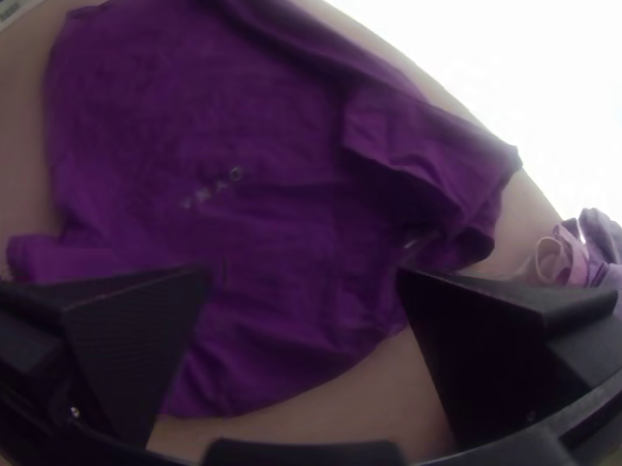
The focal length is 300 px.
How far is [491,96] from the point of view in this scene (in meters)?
0.354

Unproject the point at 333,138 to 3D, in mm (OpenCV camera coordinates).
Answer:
(22, -88, 266)

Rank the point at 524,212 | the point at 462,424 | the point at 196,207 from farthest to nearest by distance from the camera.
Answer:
the point at 524,212
the point at 196,207
the point at 462,424

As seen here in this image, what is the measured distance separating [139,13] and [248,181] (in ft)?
1.077

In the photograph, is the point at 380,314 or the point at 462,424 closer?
the point at 462,424

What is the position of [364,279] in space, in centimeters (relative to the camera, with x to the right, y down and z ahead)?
(4.3, 3.7, 23.3)

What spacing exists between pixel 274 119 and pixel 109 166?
0.165m

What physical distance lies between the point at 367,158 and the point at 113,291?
22.4 centimetres

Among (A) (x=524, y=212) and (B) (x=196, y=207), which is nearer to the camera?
(B) (x=196, y=207)

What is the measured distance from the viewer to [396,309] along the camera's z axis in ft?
0.742

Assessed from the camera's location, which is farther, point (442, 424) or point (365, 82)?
point (365, 82)

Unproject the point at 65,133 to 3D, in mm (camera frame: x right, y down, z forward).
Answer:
(-260, -96, 219)

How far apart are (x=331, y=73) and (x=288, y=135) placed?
9.3cm

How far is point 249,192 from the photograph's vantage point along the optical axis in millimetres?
240

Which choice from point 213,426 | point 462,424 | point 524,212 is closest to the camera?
point 462,424

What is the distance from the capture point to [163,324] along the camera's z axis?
0.073 m

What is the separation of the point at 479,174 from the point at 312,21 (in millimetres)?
254

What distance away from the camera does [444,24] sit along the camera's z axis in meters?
0.350

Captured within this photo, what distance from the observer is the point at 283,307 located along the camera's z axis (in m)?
0.217

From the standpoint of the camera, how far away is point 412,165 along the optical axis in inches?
9.15

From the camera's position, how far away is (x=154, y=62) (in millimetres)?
261

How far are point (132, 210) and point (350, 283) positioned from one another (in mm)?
189

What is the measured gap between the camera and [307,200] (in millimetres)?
246
